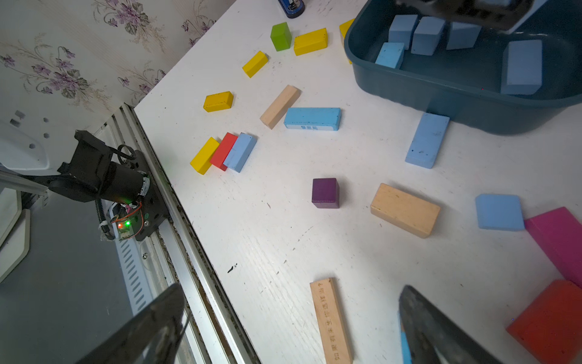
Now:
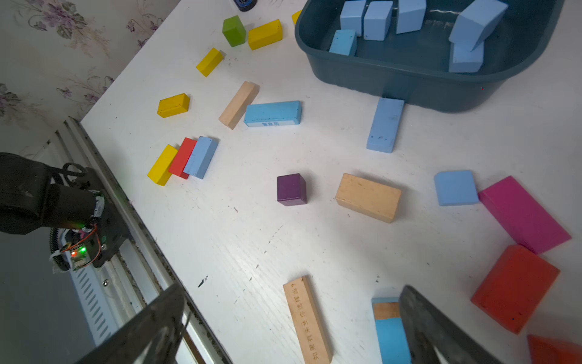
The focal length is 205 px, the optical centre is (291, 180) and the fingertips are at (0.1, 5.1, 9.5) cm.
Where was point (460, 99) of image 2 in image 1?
[511, 122]
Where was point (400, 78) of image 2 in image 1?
[447, 94]
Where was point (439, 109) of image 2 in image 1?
[488, 130]
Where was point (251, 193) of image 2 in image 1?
[285, 191]
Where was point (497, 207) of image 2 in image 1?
[545, 237]
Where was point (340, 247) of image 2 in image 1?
[370, 255]
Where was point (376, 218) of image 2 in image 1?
[410, 231]
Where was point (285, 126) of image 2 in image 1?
[323, 131]
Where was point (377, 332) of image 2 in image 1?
[401, 345]
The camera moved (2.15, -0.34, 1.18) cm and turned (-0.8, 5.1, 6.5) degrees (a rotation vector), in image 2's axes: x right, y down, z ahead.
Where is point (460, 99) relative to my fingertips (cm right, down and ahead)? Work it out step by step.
Match in image 1: (511, 122)
Lens distortion: small, but non-square pixels can throw off triangulation
Depth by eye ~ 20.6 cm
Right of the camera ~ 17.0 cm
Down from the camera ~ -7.7 cm
Offset = (right, down, depth) - fingertips = (17.0, -7.7, 20.6) - (0.1, 5.1, 9.5) = (16.9, -12.8, 11.1) cm
Between the fingers? no
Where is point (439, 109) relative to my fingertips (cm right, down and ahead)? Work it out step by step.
Match in image 1: (488, 130)
Lens distortion: small
With the camera's turn undone = (488, 130) rotated by (0.8, -5.1, -6.5) degrees = (450, 111)
Shift in x = 450 - 439 = 11 px
Pixels from centre = 450 - 291 = 159 px
Depth = (focal length * move right - pixels from centre * move ahead) / shift = (205 * 2.15 - 159 * 1.18) / 11 = (440.75 - 187.62) / 11 = 253.13 / 11 = 23.0 cm
Right of the camera ~ 16.7 cm
Down from the camera ~ -7.5 cm
Offset = (right, down, depth) - fingertips = (16.7, -7.5, 23.0) - (0.1, 5.1, 9.5) = (16.6, -12.6, 13.5) cm
Between the fingers? no
